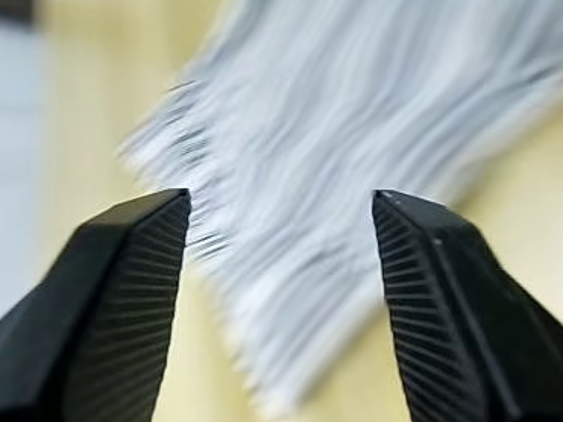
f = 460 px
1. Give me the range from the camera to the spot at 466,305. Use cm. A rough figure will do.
~6 centimetres
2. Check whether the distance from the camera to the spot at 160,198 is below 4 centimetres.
No
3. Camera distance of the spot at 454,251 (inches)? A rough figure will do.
~3 inches
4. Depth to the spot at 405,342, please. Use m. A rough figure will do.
~0.08 metres
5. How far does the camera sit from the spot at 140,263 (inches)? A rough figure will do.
~3 inches
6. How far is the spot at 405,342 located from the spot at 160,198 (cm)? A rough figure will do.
~6 centimetres
